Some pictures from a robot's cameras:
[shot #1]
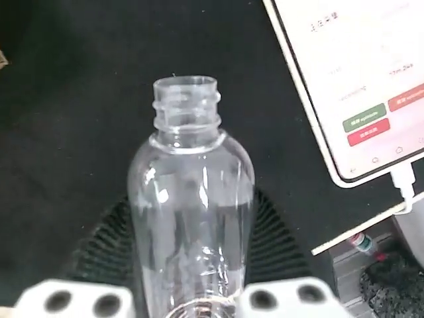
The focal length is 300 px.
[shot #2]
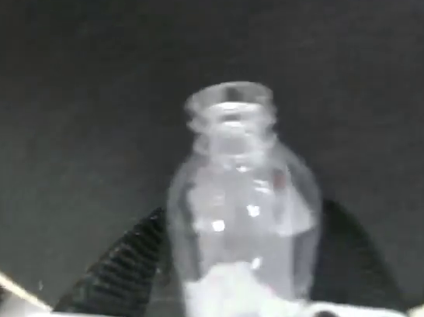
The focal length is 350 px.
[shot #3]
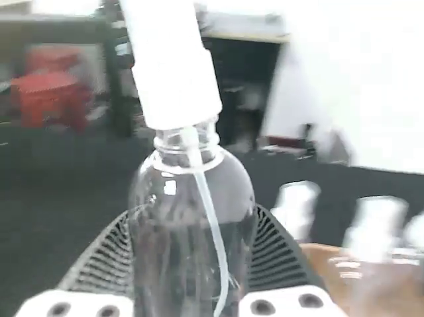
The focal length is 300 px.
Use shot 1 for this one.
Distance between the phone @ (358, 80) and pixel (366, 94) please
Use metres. 0.01 m
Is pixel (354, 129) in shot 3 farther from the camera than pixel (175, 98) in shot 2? yes
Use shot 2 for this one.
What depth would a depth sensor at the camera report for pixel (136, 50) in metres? 0.10 m
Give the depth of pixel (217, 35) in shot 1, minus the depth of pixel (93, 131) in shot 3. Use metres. -0.35 m
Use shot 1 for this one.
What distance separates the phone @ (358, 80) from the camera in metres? 0.16 m
